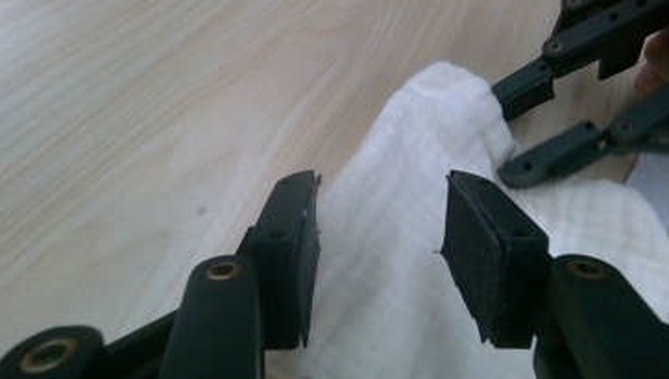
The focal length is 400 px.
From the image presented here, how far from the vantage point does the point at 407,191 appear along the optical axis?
0.473 feet

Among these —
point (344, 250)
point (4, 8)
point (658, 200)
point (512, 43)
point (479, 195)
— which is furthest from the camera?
point (512, 43)

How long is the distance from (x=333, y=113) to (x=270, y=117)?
2.9 centimetres

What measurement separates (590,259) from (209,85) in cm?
15.6

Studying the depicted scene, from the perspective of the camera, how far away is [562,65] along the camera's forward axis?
173 mm

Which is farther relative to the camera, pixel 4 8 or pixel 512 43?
pixel 512 43

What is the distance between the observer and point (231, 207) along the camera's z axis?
0.152 metres

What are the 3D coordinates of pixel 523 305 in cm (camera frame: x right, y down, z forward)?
(3.4, 2.1, 7.2)

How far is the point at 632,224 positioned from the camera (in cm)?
16.2

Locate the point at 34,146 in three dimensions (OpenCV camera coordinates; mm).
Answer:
(-108, -15, 146)

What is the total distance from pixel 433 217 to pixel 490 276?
0.240 feet

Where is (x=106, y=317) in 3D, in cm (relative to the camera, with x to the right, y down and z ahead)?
(-7.1, 4.0, 12.7)

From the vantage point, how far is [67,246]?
134 mm

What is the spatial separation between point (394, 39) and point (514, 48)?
80 millimetres

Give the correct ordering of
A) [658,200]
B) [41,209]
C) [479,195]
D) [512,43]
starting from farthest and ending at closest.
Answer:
[512,43], [658,200], [41,209], [479,195]

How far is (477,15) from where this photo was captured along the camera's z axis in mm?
244

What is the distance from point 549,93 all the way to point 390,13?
0.098m

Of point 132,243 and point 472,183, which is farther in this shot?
point 132,243

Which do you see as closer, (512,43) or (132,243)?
(132,243)

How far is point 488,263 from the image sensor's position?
7.5cm

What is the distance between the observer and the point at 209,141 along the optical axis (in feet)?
0.533

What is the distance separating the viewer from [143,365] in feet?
0.209

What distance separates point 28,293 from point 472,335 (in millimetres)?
143
